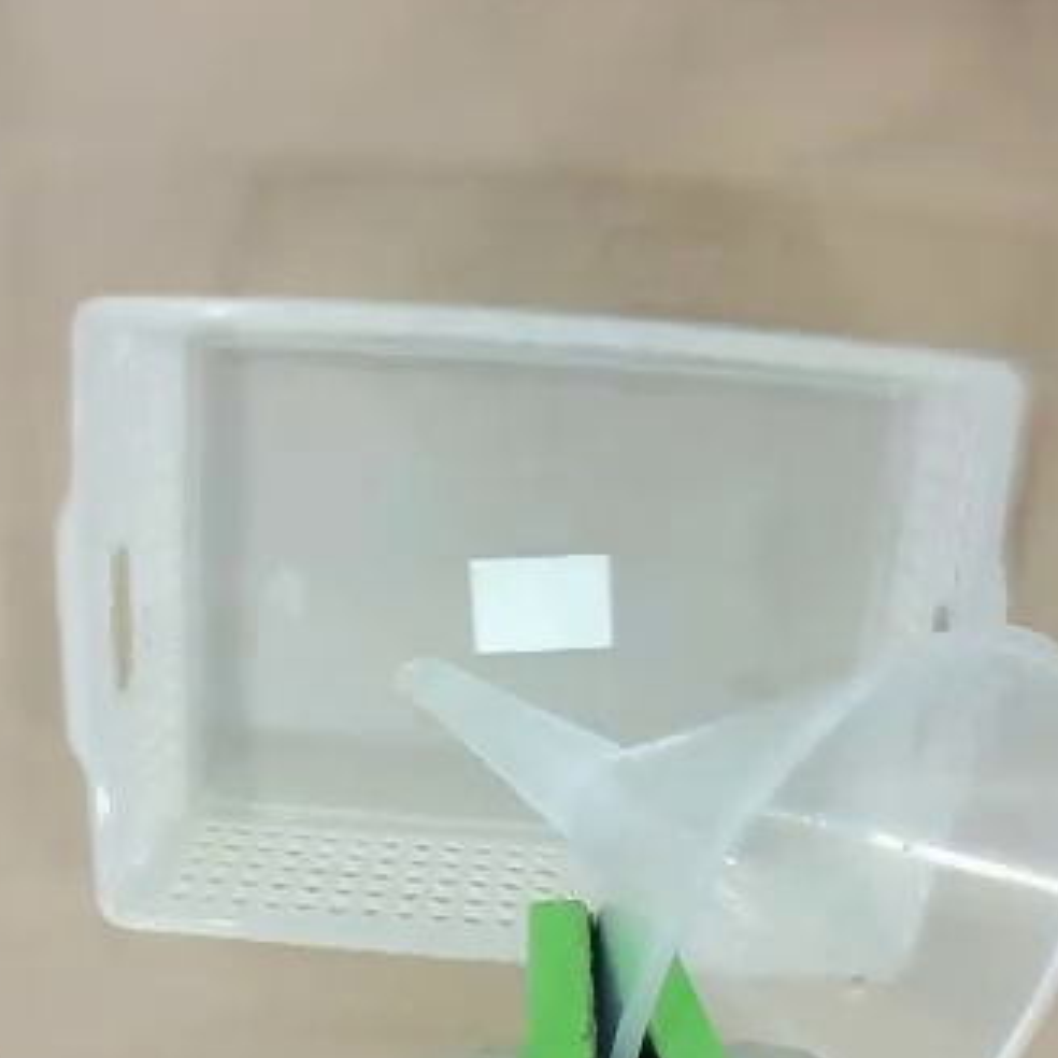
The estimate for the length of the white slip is 5.1 cm.
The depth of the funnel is 18.1 cm.
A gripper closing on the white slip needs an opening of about 3.5 cm.
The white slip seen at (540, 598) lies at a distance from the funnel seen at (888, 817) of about 26.2 cm.
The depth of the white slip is 42.9 cm.
